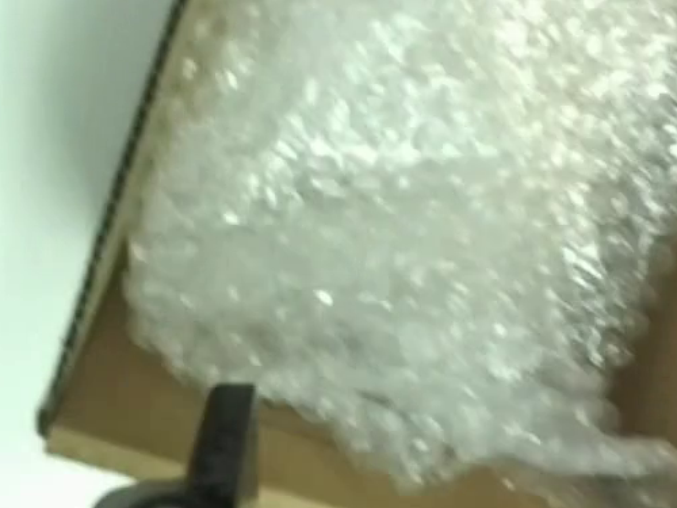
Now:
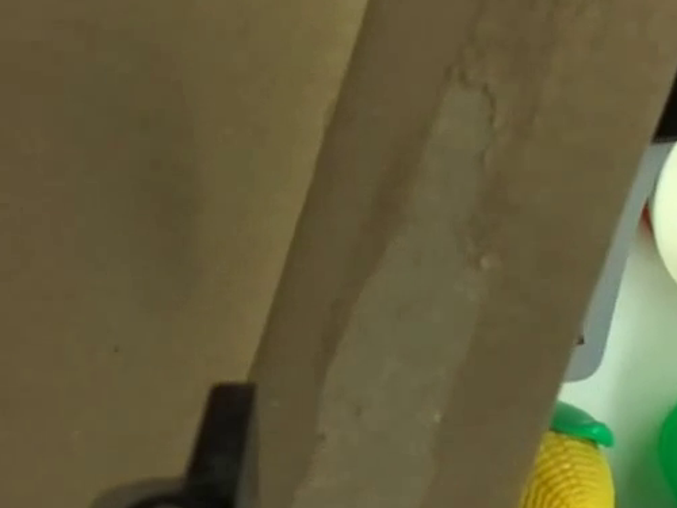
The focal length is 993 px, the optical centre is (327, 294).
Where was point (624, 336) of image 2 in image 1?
out of view
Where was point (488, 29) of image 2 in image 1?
out of view
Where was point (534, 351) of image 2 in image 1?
out of view
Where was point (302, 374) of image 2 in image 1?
out of view
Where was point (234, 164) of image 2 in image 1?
out of view
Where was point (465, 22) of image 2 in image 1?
out of view
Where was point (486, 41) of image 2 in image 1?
out of view
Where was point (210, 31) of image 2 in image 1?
out of view
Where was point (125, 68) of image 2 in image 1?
out of view
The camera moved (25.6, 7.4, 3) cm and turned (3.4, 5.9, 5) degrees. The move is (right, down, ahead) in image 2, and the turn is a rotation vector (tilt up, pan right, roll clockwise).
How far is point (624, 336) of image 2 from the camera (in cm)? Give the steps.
Match in image 1: out of view, so can't triangulate
Depth by eye ≈ 36.6 cm
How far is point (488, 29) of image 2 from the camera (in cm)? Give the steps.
Match in image 1: out of view, so can't triangulate
Depth by eye ≈ 17.1 cm
